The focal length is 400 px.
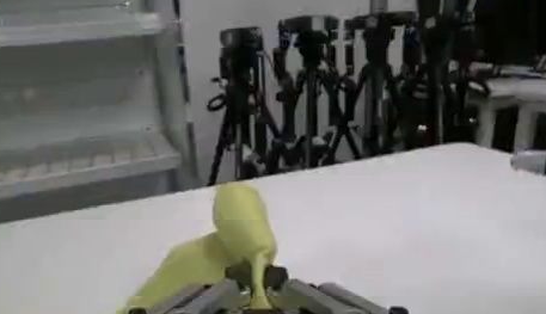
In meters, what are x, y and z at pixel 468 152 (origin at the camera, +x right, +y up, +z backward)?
(0.367, 0.007, -0.785)

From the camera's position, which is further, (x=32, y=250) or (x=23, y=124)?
(x=23, y=124)

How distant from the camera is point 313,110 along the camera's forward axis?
1398mm

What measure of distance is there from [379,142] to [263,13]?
0.731 meters

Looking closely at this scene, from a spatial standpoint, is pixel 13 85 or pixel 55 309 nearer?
pixel 55 309

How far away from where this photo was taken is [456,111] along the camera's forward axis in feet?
5.025

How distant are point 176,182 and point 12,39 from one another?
710mm

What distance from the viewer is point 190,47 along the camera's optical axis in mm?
1556

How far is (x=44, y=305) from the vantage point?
36.1 centimetres

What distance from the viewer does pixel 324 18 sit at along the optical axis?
4.559 ft

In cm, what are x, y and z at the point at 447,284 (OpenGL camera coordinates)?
(16.3, -12.1, -38.2)

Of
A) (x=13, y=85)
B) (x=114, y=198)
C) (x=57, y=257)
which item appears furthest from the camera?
(x=114, y=198)

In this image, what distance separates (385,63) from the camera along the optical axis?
1.509 metres

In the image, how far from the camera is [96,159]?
1092mm

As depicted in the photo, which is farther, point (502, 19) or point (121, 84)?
point (502, 19)

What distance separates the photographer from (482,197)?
1.880 ft

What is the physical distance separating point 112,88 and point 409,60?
1.032m

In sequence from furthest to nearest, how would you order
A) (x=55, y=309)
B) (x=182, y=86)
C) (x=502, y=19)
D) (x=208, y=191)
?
(x=502, y=19), (x=182, y=86), (x=208, y=191), (x=55, y=309)

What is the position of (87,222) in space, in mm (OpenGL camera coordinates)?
(-267, -95, -540)

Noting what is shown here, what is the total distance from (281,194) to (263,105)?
2.007 ft

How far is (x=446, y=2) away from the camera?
180.6 cm

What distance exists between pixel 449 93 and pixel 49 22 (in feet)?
4.720
